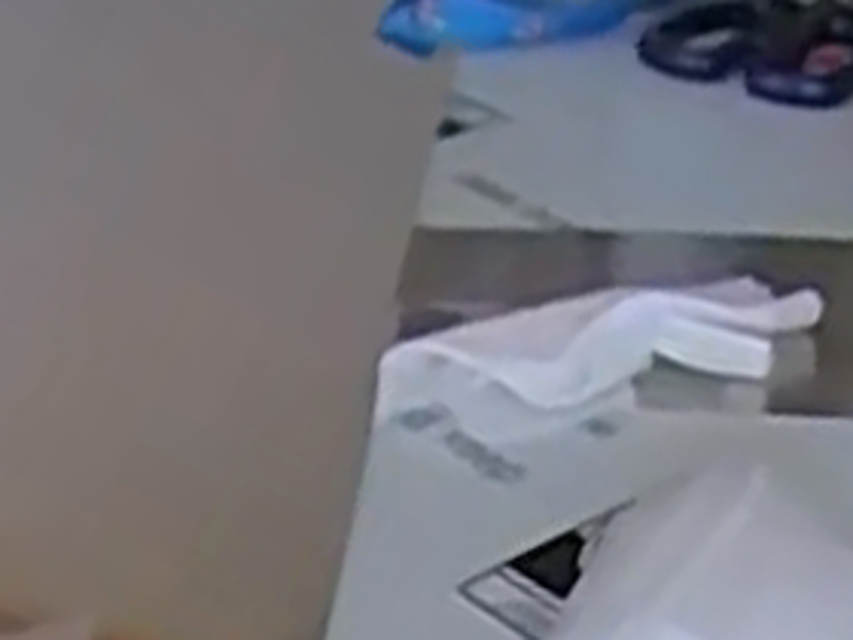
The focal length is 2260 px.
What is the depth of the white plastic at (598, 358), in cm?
69.0
